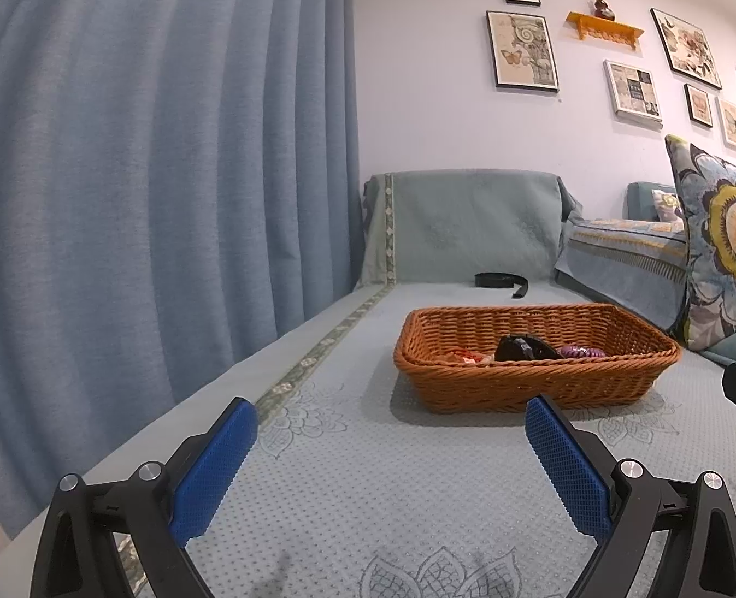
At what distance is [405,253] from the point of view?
1.255 m

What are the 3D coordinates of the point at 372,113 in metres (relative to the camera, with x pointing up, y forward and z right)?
(0.849, 1.378, 0.010)

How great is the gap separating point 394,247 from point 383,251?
43 mm

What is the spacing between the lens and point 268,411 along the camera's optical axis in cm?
32.9

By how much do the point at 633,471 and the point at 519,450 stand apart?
20.0 centimetres

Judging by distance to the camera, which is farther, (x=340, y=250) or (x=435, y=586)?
(x=340, y=250)

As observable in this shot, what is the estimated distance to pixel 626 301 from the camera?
1.959 feet

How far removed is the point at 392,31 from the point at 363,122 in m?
0.532

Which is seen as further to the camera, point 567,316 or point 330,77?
point 330,77

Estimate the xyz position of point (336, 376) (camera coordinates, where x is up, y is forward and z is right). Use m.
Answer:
(-0.095, 0.407, -0.039)

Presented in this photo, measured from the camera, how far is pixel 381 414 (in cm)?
30.9

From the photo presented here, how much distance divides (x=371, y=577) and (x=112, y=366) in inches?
16.82

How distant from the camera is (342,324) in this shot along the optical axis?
65.4 cm

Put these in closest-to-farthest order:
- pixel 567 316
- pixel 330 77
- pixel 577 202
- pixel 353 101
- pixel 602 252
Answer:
pixel 567 316
pixel 602 252
pixel 330 77
pixel 577 202
pixel 353 101

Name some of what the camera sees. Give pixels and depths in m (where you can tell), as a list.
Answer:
- blue curtain [147, 163]: 0.386 m
- purple spiral hair tie [581, 351]
- dark curved hair clip [521, 348]: 0.283 m
- brown wicker basket [529, 387]: 0.260 m
- black band [502, 280]

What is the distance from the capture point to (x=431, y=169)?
1.371 metres

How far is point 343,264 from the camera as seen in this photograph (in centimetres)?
126.8

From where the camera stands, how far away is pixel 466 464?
0.222 m
